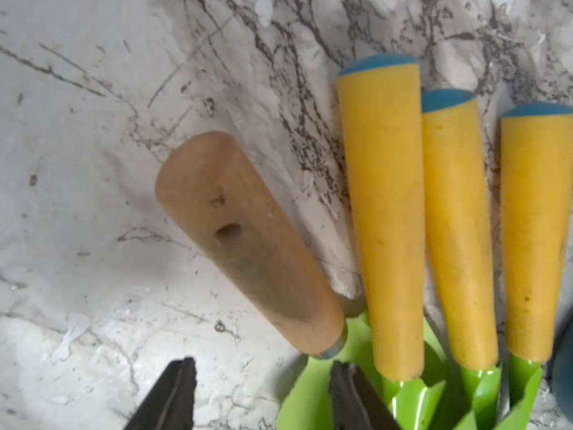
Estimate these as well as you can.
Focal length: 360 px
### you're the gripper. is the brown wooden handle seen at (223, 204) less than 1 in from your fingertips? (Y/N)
N

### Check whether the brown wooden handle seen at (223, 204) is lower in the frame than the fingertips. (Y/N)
N

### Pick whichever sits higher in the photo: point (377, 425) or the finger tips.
the finger tips

